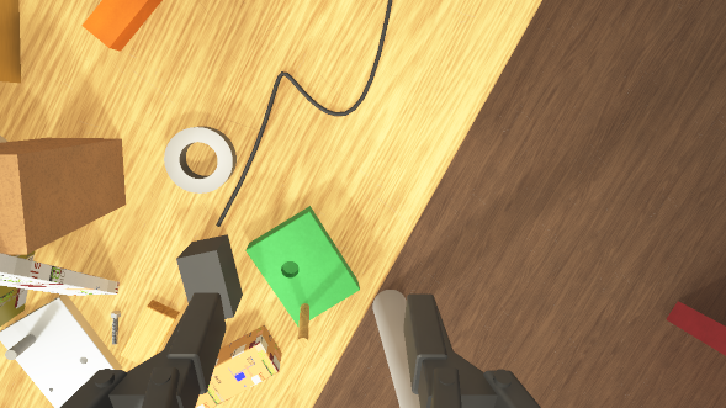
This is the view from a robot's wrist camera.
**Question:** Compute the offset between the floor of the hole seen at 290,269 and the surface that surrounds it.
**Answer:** around 1.1 cm

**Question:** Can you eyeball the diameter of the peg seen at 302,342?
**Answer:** around 0.9 cm

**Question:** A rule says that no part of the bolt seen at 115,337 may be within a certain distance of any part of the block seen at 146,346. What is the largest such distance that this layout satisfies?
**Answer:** around 0.8 cm

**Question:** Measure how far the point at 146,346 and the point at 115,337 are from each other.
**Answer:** around 3.3 cm

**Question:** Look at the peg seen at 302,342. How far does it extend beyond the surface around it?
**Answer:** around 6.1 cm

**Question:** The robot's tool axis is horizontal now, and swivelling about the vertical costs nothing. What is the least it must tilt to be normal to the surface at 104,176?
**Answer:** around 0°

